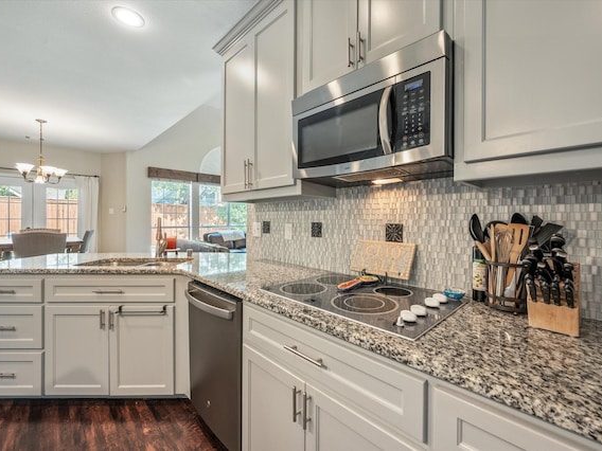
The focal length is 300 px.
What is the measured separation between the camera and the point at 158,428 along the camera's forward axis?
1.73 metres

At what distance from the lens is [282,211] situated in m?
2.10

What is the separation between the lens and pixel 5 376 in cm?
193

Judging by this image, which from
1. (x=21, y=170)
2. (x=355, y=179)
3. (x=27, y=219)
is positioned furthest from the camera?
(x=27, y=219)

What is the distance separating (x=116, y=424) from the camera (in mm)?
1771

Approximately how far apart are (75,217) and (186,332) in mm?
5837

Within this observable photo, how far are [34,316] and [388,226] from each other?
7.16 feet

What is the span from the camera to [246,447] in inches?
51.8

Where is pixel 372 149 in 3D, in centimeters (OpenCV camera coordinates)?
(28, -29, 113)

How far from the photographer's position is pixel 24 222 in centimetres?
564

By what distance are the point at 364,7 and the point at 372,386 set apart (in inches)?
53.8

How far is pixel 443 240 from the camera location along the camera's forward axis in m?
1.26

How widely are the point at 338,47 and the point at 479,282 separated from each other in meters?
1.13

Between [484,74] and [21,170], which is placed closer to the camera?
[484,74]

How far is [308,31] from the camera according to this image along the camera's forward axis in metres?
1.43

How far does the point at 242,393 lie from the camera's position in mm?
1332

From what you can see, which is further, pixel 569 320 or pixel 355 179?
pixel 355 179

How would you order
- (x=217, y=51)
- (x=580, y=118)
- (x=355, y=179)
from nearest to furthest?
(x=580, y=118), (x=355, y=179), (x=217, y=51)

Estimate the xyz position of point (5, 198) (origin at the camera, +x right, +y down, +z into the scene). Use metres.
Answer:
(-5.21, -0.48, 5.48)

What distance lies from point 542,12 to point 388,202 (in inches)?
34.0

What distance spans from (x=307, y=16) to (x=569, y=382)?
5.44 feet

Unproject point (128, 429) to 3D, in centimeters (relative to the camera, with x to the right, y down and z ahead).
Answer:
(-97, 115, 172)
